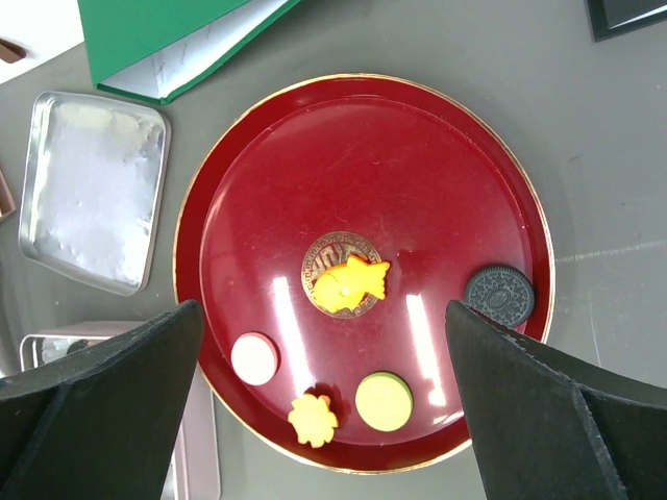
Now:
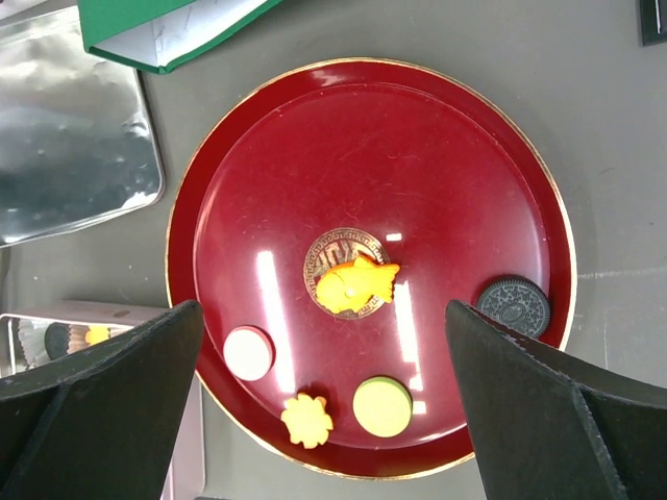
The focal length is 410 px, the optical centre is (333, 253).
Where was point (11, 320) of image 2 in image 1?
[36, 340]
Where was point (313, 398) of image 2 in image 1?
[317, 397]
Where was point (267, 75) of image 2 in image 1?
[257, 97]
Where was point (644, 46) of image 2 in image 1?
[596, 42]
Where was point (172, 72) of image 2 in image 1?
[172, 102]
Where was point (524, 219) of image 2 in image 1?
[502, 209]
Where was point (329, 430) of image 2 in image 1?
[334, 428]
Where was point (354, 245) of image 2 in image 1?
[347, 247]
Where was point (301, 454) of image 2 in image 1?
[309, 454]
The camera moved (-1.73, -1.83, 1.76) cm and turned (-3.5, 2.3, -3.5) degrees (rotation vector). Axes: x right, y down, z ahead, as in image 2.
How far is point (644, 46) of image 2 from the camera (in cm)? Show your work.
Same point in image 1: (596, 42)
Lens distortion: small
Corrected for the turn = (596, 42) rotated by (3.5, -2.3, 3.5) degrees = (594, 32)
Shift in x = 594 - 644 = -50 px
Pixels from centre = 594 - 333 = 261 px
Depth = (focal length * move right - pixels from centre * move ahead) / shift = (410 * (-1.73) - 261 * 1.76) / (-50) = (-709.3 - 459.36) / (-50) = -1168.66 / (-50) = 23.4 cm
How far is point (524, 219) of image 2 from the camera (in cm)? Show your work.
Same point in image 1: (502, 209)
Lens distortion: small
Corrected for the turn = (502, 209) rotated by (3.5, -2.3, 3.5) degrees = (487, 194)
Shift in x = 487 - 524 = -37 px
Pixels from centre = 487 - 333 = 154 px
Depth = (focal length * move right - pixels from centre * move ahead) / shift = (410 * (-1.73) - 154 * 1.76) / (-37) = (-709.3 - 271.04) / (-37) = -980.34 / (-37) = 26.5 cm
